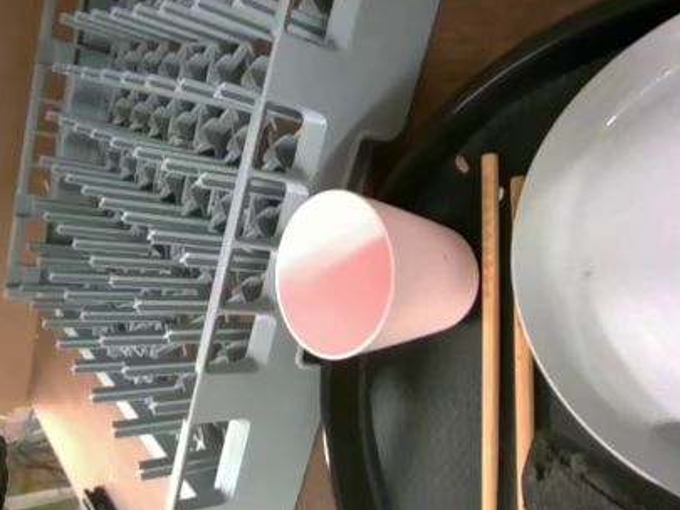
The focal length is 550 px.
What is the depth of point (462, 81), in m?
0.30
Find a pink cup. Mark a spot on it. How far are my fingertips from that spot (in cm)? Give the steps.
Where the fingertips would meet: at (261, 455), depth ≈ 9.5 cm
Pink cup: at (376, 272), depth ≈ 29.2 cm
Forward = object depth − fingertip depth = 29.2 − 9.5 = 19.7 cm
Right of the fingertips ≈ 6.1 cm
Down from the fingertips ≈ -2.6 cm
Total distance = √(forward² + right² + down²) = √(19.7² + 6.1² + (-2.6)²) = 20.8 cm
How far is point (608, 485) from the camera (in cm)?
7.2
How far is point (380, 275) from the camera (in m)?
0.29
